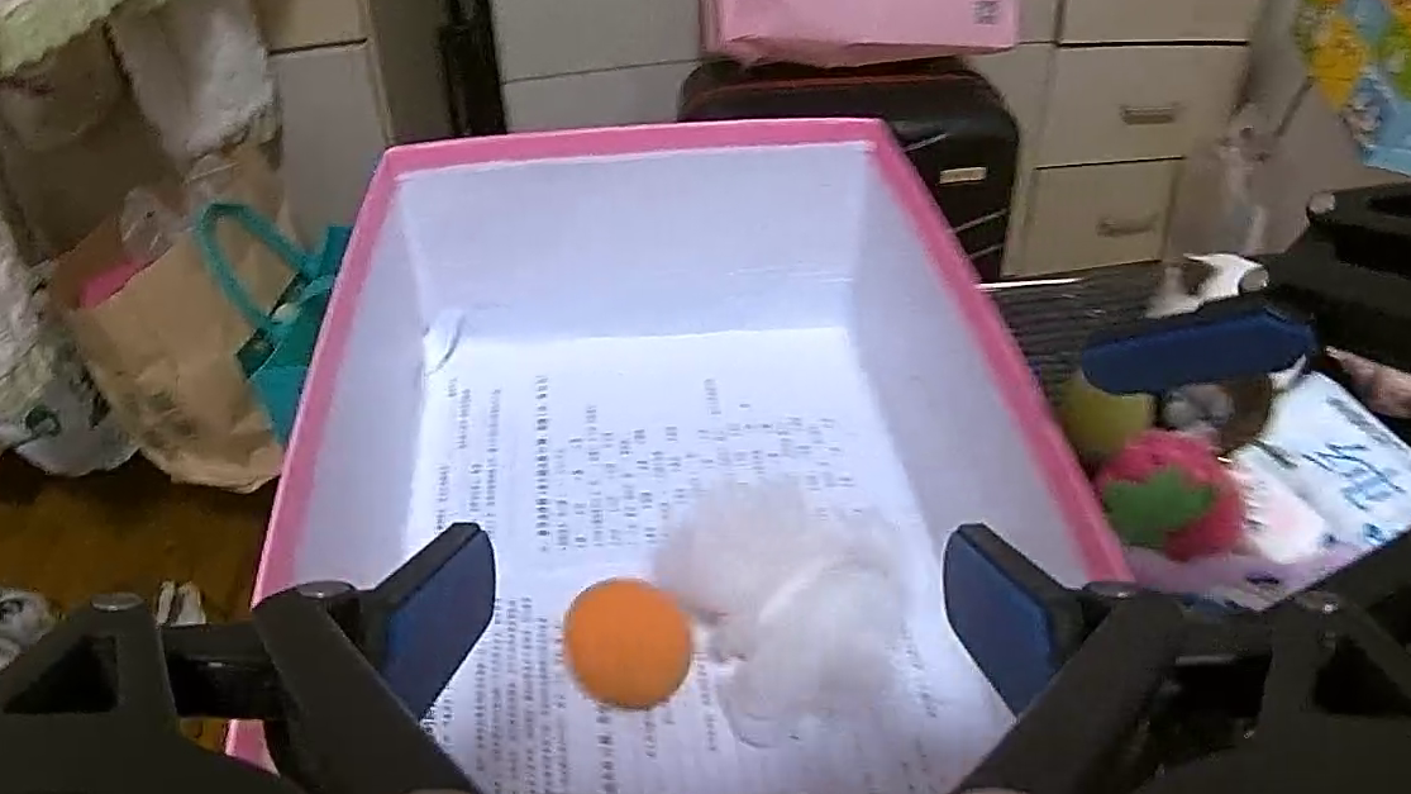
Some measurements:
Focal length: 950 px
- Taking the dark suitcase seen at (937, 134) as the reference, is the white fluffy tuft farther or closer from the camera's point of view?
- closer
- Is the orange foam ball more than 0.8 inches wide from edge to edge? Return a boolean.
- true
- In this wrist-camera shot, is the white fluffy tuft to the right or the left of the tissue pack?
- left
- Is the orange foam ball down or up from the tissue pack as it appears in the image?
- down
